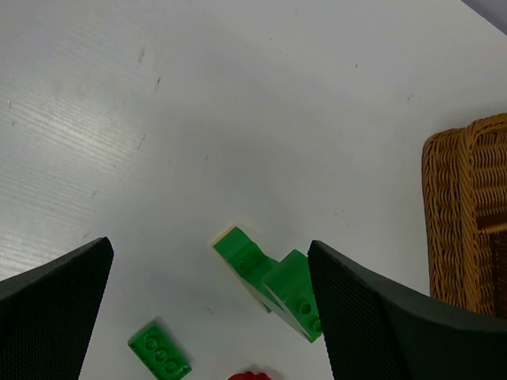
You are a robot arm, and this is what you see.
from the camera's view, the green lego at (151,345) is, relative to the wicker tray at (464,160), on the left.
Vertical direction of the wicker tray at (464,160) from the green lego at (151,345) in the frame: up
